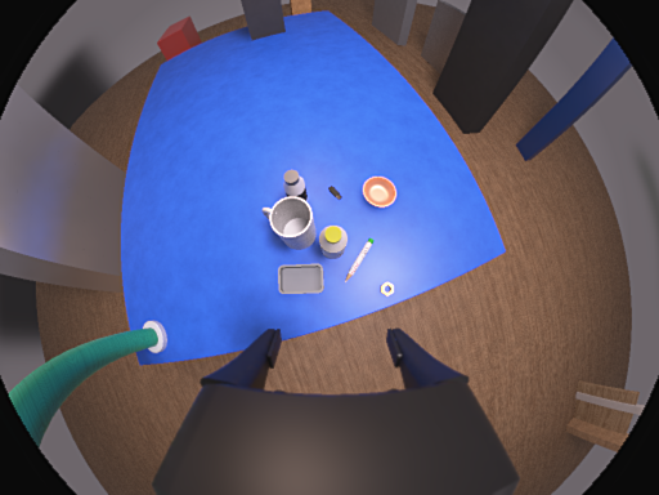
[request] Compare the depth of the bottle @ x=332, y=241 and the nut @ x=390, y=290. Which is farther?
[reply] I think the nut.
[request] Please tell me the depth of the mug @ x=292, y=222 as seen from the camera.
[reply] The depth is 50.0 cm.
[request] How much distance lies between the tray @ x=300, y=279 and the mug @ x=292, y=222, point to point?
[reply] ~13.1 cm
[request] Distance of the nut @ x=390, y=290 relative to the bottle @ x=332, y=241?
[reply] About 18.1 cm.
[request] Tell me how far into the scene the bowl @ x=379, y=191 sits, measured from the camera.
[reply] It's 51.5 cm away.
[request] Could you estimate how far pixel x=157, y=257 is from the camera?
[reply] About 48.9 cm.
